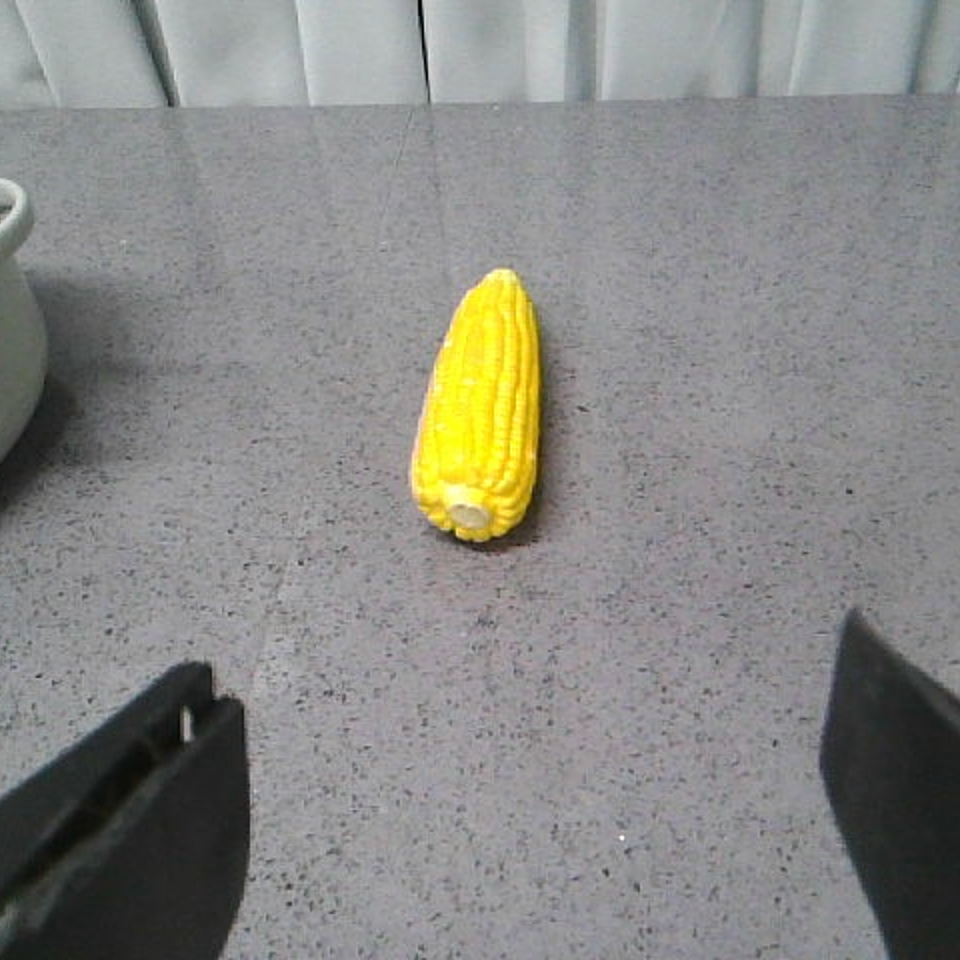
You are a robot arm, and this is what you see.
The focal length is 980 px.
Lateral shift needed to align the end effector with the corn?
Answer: Estimate: 1.9cm left.
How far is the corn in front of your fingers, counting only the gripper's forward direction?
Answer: The corn is 26.1cm ahead.
